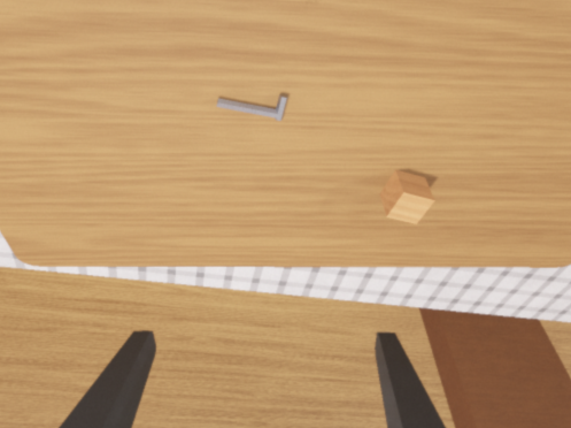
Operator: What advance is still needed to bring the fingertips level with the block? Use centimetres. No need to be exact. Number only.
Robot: 21
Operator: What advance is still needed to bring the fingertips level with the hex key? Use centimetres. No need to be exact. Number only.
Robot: 21
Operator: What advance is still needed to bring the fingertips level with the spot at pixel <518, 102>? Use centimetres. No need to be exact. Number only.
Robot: 22
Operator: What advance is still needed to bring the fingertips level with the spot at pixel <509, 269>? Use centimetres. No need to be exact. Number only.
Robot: 28
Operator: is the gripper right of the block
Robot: no
